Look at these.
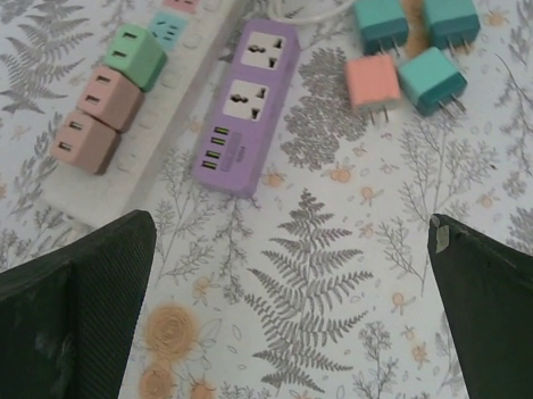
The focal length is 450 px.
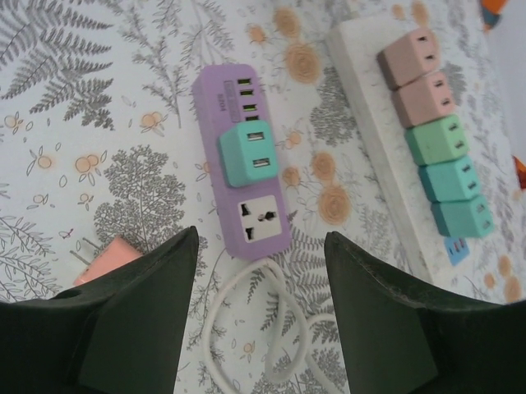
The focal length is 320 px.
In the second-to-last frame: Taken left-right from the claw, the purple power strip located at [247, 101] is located 3.7 centimetres to the left.
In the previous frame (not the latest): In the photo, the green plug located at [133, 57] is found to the left of the gripper.
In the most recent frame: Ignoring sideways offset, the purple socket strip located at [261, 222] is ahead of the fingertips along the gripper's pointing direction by 7.2 centimetres.
